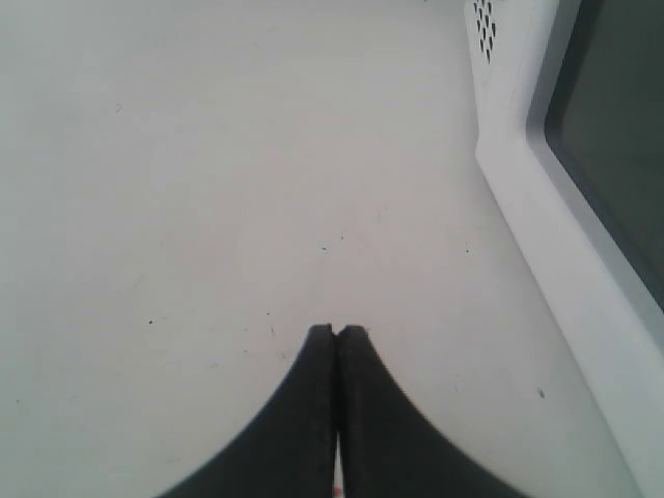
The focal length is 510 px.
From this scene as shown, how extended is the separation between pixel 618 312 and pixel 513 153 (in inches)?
4.99

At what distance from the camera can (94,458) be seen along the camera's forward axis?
0.745 ft

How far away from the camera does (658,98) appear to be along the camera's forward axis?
8.39 inches

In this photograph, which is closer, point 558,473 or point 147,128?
point 558,473

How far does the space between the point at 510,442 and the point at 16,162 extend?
0.39 m

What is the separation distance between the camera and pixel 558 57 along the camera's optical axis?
27.5 cm

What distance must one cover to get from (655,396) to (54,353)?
0.907ft

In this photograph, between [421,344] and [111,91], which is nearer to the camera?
[421,344]

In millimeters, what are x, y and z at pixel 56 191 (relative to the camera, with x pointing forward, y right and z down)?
(365, -194, -25)

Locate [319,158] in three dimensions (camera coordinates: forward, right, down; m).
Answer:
(0.395, -0.009, -0.053)

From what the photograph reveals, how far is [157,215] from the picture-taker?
1.134 ft

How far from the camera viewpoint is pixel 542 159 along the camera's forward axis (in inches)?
11.43

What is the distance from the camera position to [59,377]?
10.10 inches

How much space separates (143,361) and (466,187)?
0.24m

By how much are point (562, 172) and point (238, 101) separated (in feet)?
0.95

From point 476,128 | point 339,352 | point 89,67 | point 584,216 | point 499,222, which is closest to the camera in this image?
point 339,352

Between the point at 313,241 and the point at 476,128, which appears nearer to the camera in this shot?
the point at 313,241

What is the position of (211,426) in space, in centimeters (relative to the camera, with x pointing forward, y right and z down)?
(23.5, -5.5, 9.2)

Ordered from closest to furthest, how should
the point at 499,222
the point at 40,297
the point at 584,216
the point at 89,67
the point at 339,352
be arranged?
the point at 339,352, the point at 584,216, the point at 40,297, the point at 499,222, the point at 89,67

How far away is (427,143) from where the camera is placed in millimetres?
408

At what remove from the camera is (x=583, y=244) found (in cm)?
24.3

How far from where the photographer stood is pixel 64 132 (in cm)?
42.2

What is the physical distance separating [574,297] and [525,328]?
0.03m
